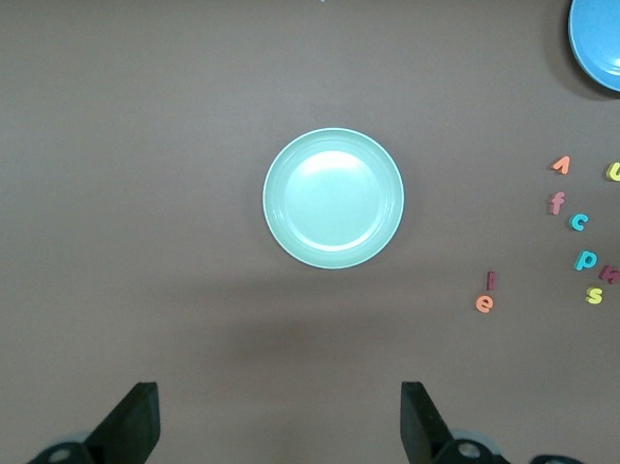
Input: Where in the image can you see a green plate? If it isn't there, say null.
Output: [334, 199]
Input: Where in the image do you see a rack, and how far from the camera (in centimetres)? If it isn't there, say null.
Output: null
